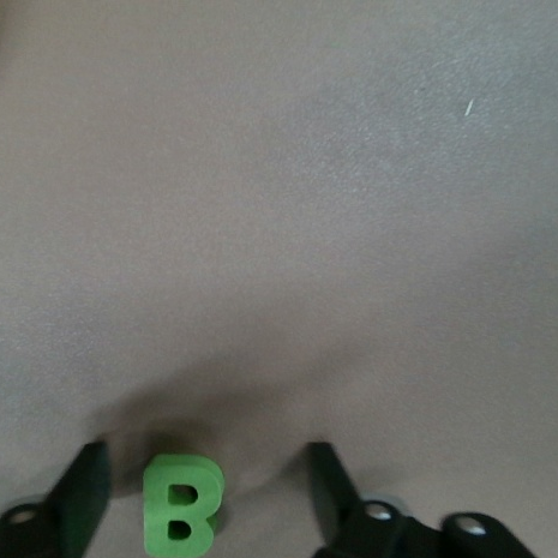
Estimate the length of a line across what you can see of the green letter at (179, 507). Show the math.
Physical size ≈ 2.3 cm
Edges: (144, 507), (219, 507)
Size in pixels = 219 - 144 = 75 px
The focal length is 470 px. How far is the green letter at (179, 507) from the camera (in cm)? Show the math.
Depth = focal length · physical size / size in pixels = 470 · 2.3 / 75 = 14.4 cm
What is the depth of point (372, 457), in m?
0.147
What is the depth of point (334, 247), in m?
0.143
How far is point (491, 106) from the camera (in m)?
0.137
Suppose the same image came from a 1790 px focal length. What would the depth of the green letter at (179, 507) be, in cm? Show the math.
Depth = focal length · physical size / size in pixels = 1790 · 2.3 / 75 = 54.9 cm
